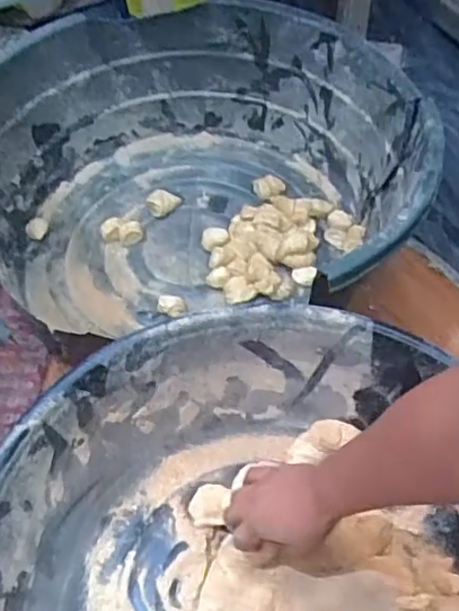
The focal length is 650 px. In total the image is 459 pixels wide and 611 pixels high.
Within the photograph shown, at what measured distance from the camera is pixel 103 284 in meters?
0.969

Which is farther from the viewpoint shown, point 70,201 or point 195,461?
point 70,201

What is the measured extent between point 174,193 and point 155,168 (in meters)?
0.082

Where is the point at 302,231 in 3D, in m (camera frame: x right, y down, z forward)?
(0.109, -0.108, 0.976)

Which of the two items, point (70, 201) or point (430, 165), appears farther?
point (70, 201)

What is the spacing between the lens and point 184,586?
26.67 inches

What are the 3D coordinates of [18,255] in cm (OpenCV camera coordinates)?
(-32.4, -7.6, 101.3)

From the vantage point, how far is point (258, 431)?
79.2 centimetres

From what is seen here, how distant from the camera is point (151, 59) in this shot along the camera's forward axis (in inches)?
42.05

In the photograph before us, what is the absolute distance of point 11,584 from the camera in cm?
60.0

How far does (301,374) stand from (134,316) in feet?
0.931

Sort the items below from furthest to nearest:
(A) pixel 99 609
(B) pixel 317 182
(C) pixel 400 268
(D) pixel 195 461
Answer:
1. (B) pixel 317 182
2. (C) pixel 400 268
3. (D) pixel 195 461
4. (A) pixel 99 609

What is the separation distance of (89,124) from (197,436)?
0.591 metres

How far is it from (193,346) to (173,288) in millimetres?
246

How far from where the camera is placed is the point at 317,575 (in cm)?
65.3

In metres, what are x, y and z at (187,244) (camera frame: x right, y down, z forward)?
(-0.064, -0.093, 1.013)

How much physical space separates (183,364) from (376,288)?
1.138 feet

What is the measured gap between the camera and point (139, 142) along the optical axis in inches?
45.17

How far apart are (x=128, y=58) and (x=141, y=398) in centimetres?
59.7

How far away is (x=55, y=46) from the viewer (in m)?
0.992

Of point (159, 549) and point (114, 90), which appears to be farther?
point (114, 90)

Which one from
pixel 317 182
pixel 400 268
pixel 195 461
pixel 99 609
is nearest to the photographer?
pixel 99 609

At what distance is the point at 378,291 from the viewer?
0.941 metres
